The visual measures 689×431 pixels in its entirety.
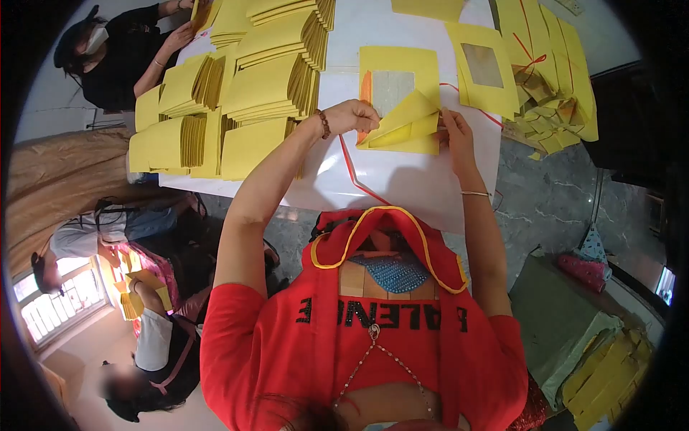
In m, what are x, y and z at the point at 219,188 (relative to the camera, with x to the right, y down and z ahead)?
(-0.326, -0.078, 0.506)

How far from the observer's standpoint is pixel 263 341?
171mm

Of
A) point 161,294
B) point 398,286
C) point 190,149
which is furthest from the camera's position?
point 161,294

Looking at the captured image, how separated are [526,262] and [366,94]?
1670mm

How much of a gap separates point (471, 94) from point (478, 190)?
0.695 feet

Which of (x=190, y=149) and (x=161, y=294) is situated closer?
(x=190, y=149)

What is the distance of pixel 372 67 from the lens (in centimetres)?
36.2

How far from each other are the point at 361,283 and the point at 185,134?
0.457 metres

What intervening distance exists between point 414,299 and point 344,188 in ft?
0.939

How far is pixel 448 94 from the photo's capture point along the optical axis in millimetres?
364

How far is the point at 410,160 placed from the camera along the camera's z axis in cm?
42.5

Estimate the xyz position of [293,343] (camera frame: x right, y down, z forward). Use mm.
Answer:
(-45, 110, 168)

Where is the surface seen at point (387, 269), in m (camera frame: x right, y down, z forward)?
(0.045, 0.054, 0.226)

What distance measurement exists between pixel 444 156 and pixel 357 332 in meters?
0.381

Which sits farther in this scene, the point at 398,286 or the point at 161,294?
the point at 161,294

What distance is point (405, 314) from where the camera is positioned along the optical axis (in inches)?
7.47

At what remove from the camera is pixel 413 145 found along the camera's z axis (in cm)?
38.6

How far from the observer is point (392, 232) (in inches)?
12.94

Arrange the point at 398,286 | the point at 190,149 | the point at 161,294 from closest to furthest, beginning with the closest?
the point at 398,286
the point at 190,149
the point at 161,294

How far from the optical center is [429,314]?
0.187m

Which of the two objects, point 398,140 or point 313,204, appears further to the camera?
point 313,204

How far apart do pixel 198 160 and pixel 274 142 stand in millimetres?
208

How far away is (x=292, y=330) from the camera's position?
178 mm
